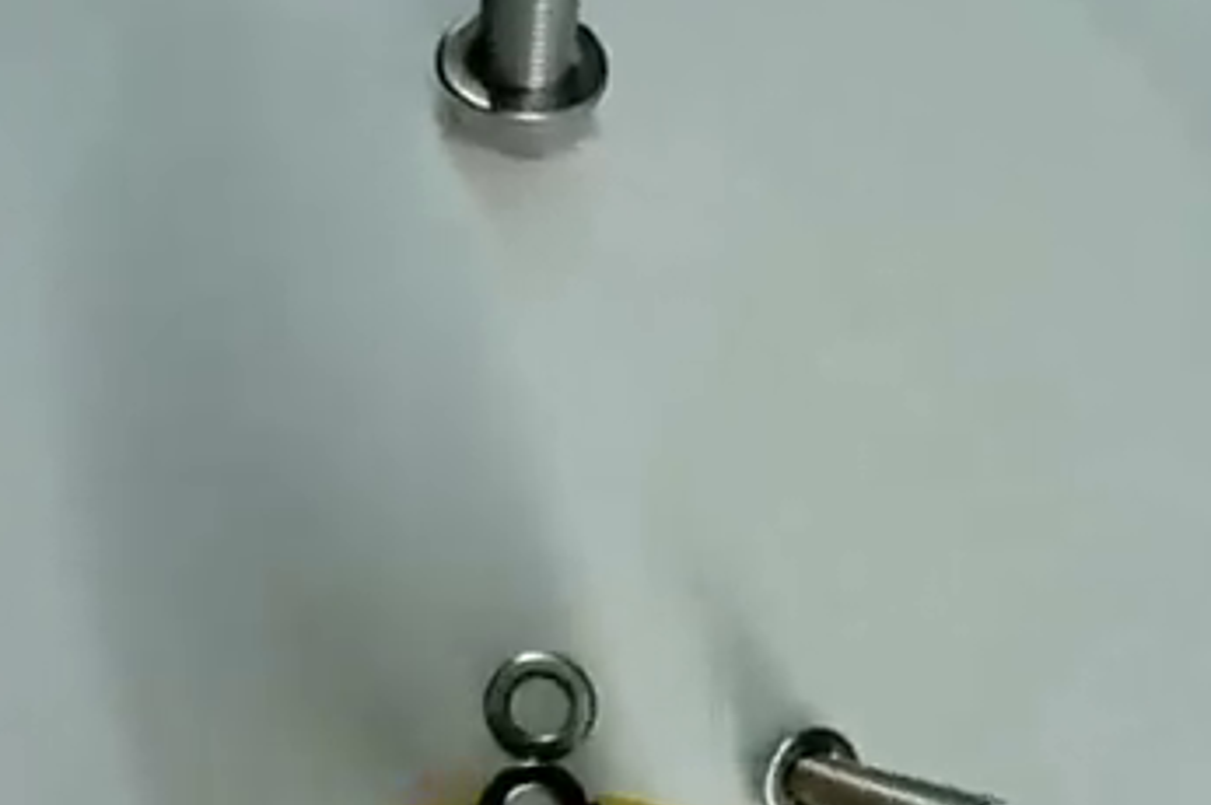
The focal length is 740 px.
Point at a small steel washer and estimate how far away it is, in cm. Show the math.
Pixel: (533, 666)
Edge pixels: (500, 745), (579, 666)
Apparent span = √((579 − 500)² + (745 − 666)²) = 112 px
True span ≈ 2.0 cm
Depth = focal length × true span / apparent span = 740 × 2.0 / 112 = 13.2 cm
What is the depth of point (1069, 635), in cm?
13.5
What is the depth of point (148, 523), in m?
0.135
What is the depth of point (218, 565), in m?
0.134
